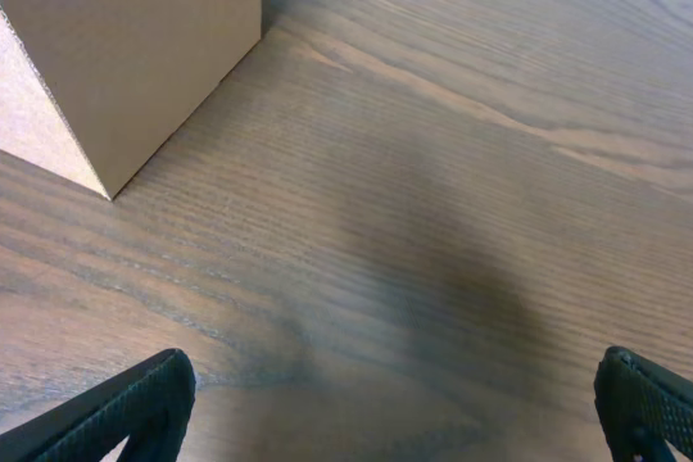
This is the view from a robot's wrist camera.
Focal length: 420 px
Compared with the jaws, is the box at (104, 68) on the left or the right?
Answer:
left
Would the box remain out ahead of the end effector after it moves 6in forward? Reply YES or NO.
Answer:
NO
Find how much the box is above or below the end effector axis, per the wrist camera. Answer in inches. Number only. Positive means up.
Answer:
2.4
